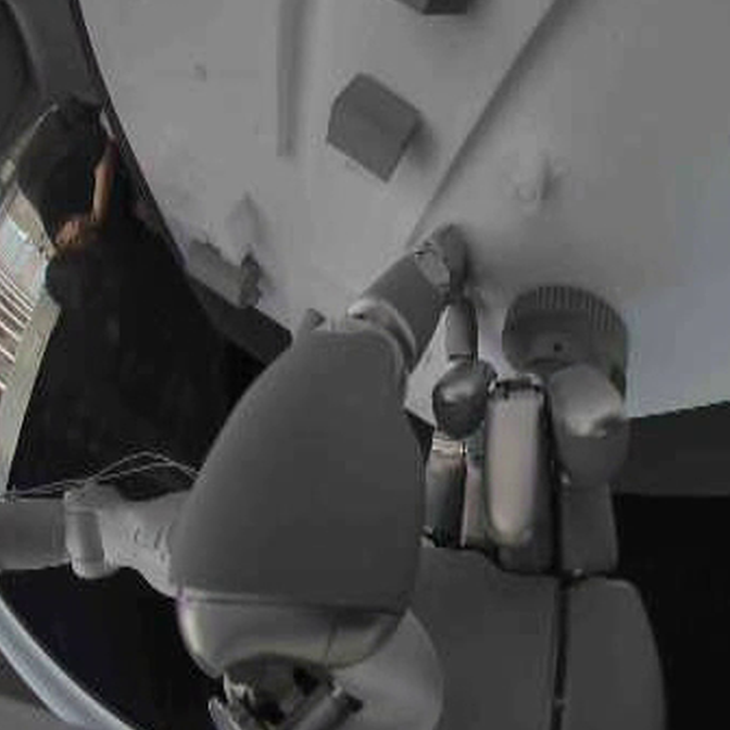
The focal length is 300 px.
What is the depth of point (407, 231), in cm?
11.9
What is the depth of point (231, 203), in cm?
15.9
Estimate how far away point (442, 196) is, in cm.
10.5
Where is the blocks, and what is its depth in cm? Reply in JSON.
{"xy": [372, 124], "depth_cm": 6.7}
